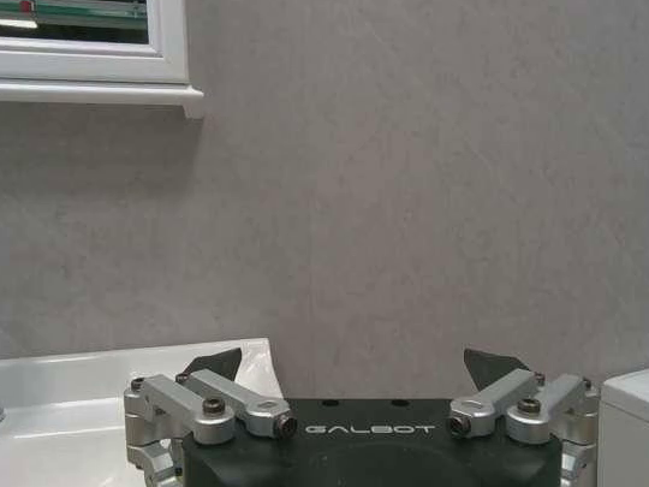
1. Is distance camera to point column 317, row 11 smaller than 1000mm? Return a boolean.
True
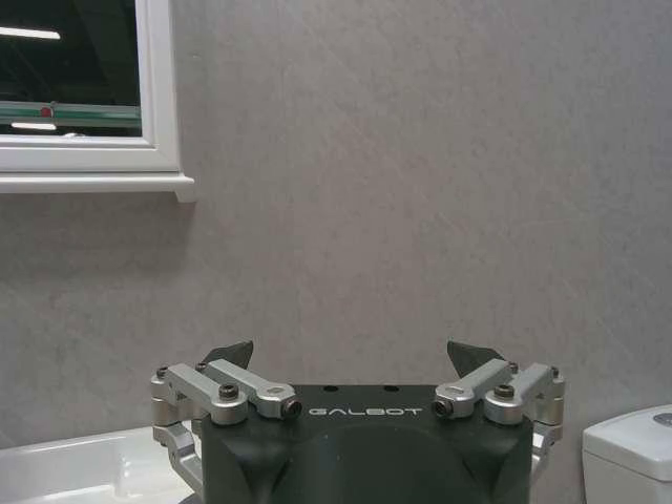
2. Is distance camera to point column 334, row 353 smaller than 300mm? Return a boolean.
False
